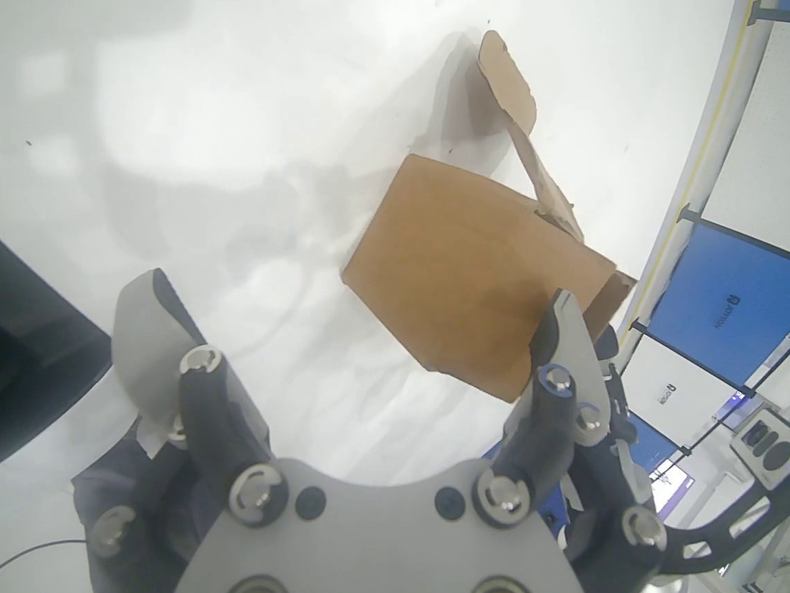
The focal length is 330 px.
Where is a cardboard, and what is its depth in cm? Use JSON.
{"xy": [461, 264], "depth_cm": 14.9}
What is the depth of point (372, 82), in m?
0.149
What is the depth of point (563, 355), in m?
0.096
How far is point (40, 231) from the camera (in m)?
0.110
